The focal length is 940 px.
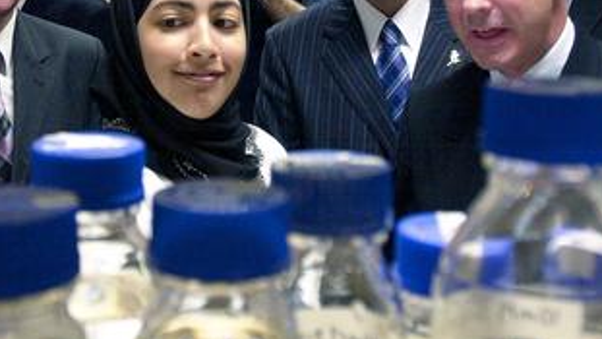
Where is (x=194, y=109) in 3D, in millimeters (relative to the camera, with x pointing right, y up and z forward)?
(-197, 111, 1717)

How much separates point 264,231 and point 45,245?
4.2 inches

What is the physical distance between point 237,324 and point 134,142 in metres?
0.19

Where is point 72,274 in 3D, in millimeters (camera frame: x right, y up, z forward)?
(-114, -53, 465)

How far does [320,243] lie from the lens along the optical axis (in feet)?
1.87

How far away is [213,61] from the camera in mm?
1720

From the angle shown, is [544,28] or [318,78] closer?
[544,28]

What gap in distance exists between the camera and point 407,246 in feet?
2.04

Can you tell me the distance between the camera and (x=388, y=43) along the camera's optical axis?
2491 millimetres

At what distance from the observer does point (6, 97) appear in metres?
2.11

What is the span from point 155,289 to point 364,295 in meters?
0.13

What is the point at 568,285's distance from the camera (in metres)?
0.53

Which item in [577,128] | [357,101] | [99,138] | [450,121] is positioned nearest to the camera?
[577,128]

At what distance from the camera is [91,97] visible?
6.53 ft

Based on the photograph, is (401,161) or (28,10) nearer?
(401,161)

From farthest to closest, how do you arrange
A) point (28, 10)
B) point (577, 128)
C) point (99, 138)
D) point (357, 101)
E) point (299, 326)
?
point (28, 10) > point (357, 101) > point (99, 138) > point (299, 326) > point (577, 128)

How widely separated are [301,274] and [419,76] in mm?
1839

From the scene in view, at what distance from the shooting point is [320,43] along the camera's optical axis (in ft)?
7.90

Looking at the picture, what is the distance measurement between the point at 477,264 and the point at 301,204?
0.10 metres

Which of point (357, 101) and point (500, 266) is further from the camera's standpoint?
point (357, 101)

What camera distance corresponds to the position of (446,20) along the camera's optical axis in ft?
8.32

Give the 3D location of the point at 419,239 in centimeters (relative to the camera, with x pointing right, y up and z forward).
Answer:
(7, -4, 61)

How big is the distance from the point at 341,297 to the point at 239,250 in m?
0.13
